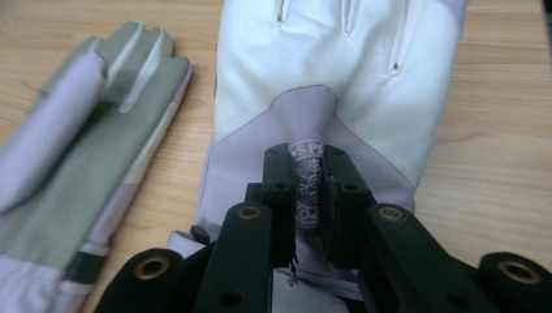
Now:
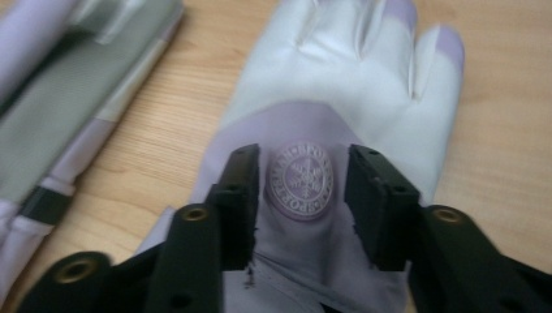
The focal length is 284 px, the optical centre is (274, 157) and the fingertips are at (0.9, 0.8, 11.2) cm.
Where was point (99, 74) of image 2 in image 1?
[123, 143]
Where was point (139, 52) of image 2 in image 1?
[157, 118]
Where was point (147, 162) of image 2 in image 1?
[169, 218]
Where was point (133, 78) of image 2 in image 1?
[152, 141]
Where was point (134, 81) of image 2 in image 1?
[153, 143]
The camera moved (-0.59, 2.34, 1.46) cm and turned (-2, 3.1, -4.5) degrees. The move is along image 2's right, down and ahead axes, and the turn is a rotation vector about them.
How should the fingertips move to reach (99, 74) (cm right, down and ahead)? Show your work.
Same point in image 1: (123, 143)
Lens distortion: small
With the camera's turn undone = (123, 143) rotated by (2, -3.1, 4.5) degrees = (104, 120)
Shift in y = 120 - 74 = 46 px
Pixels from centre = 120 - 157 = -37 px
Depth = (focal length * move down - pixels from centre * move ahead) / shift = (284 * 2.34 - (-37) * 1.46) / 46 = (664.56 - (-54.02)) / 46 = 718.58 / 46 = 15.6 cm
Right of the camera = (x - centre x) * depth / focal length = (99 - 274) * 15.6 / 284 = -9.6 cm
Down from the camera = (y - centre y) * depth / focal length = (74 - 157) * 15.6 / 284 = -4.6 cm
From the fingertips = (right, down, depth) - fingertips = (-9.6, -4.6, 15.6) - (0.9, 0.8, 11.2) = (-10.5, -5.4, 4.4) cm
Would closing now pinch that exact spot? no
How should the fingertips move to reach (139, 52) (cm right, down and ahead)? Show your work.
Same point in image 1: (157, 118)
Lens distortion: small
With the camera's turn undone = (157, 118) rotated by (2, -3.1, 4.5) degrees = (142, 97)
Shift in y = 97 - 52 = 45 px
Pixels from centre = 97 - 157 = -60 px
Depth = (focal length * move down - pixels from centre * move ahead) / shift = (284 * 2.34 - (-60) * 1.46) / 45 = (664.56 - (-87.6)) / 45 = 752.16 / 45 = 16.7 cm
Right of the camera = (x - centre x) * depth / focal length = (139 - 274) * 16.7 / 284 = -7.9 cm
Down from the camera = (y - centre y) * depth / focal length = (52 - 157) * 16.7 / 284 = -6.2 cm
From the fingertips = (right, down, depth) - fingertips = (-7.9, -6.2, 16.7) - (0.9, 0.8, 11.2) = (-8.8, -7.0, 5.5) cm
Would closing now pinch that exact spot? no
